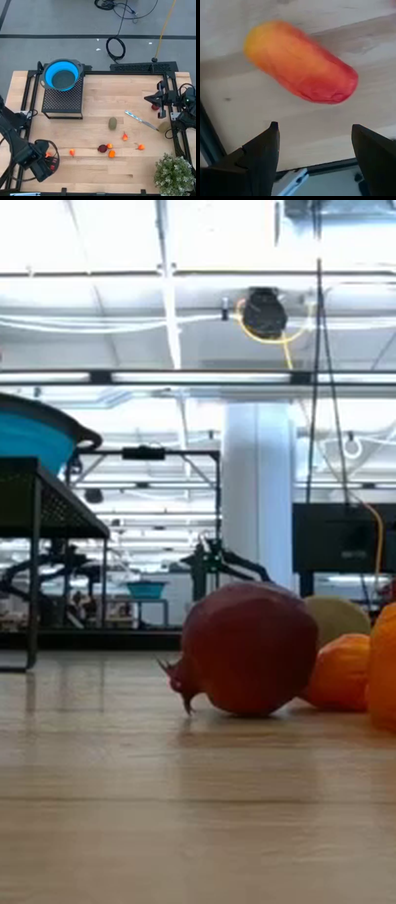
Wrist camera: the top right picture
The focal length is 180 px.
Is the long red-orange fruit near (300,61) positioned less than 4 in from the arm's fingertips? Yes
